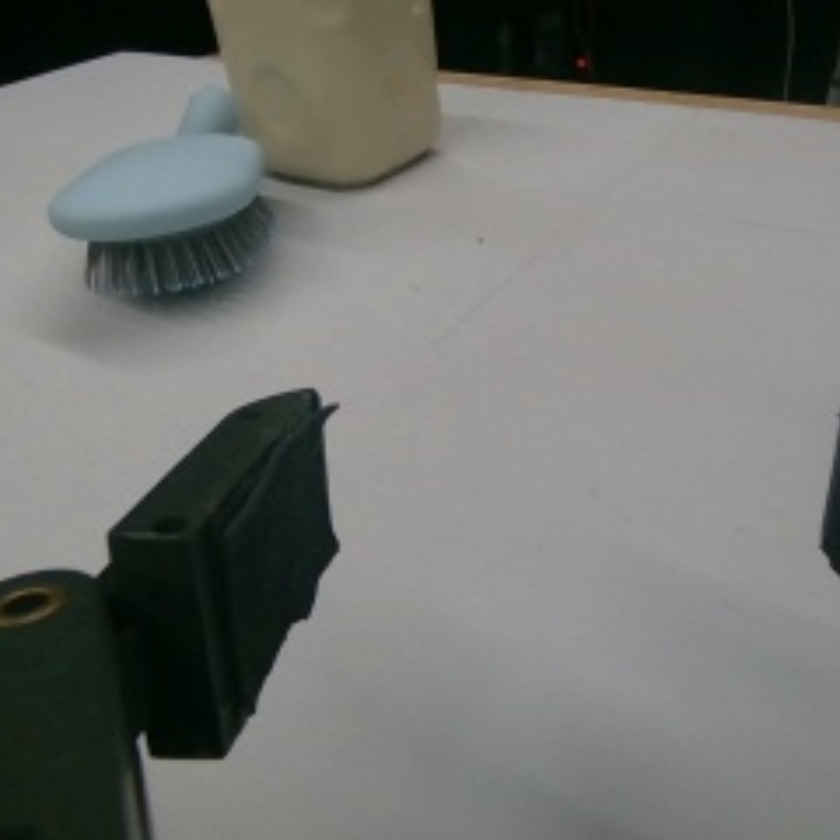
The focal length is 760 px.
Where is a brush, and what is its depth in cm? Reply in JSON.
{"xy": [166, 208], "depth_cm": 24.7}
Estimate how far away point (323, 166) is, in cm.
35.5
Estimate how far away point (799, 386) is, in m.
0.224
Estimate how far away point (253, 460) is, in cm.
7.9
